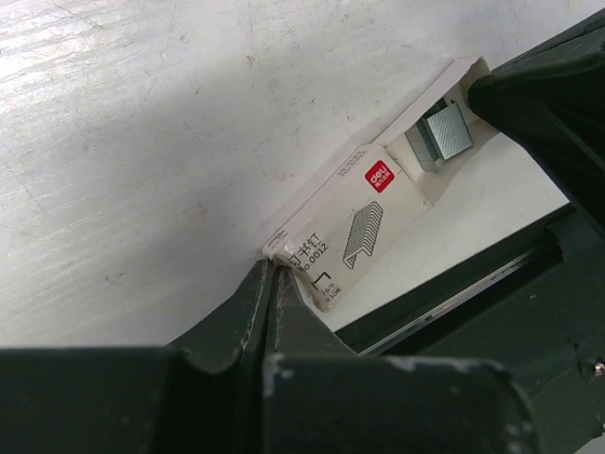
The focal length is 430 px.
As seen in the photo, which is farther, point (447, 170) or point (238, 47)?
point (447, 170)

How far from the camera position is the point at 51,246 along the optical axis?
0.123 meters

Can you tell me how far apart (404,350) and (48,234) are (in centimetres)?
15.1

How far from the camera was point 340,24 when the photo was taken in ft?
0.465

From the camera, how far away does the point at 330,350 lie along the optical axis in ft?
0.254

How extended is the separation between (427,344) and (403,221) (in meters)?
0.077

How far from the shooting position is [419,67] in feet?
0.517

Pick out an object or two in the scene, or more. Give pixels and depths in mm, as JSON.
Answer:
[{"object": "black base rail", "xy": [464, 295], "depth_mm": 203}, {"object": "small white staple box", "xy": [361, 214], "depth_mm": 142}]

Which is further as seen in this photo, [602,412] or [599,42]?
[602,412]

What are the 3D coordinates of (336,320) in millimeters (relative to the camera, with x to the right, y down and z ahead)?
(13, 37, 170)

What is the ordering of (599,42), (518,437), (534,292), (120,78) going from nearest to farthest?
(518,437) → (599,42) → (120,78) → (534,292)

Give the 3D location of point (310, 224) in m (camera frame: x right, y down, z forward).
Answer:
(0.003, -0.001, 0.136)

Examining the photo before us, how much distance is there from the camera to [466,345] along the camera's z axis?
205mm

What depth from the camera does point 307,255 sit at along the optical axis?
13.7cm

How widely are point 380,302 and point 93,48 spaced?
0.136 m

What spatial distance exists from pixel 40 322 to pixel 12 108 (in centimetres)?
6.3

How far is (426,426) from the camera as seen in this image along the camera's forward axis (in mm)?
30

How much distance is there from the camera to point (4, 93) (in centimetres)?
10.9
